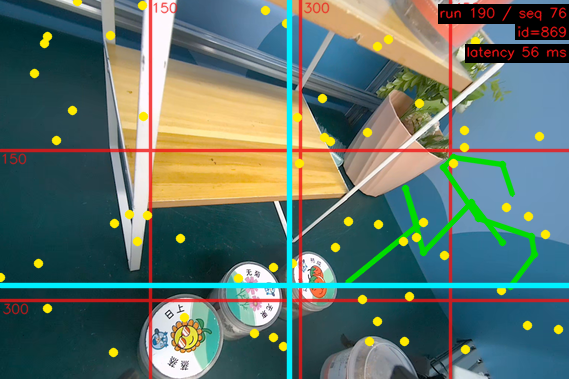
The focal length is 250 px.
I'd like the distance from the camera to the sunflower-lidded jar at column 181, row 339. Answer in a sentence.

From the lens, the sunflower-lidded jar at column 181, row 339 is about 25.4 cm away.

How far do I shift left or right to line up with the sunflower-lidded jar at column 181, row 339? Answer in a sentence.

I need to move sideways to line up with the sunflower-lidded jar at column 181, row 339, and the move is 8.6 cm left.

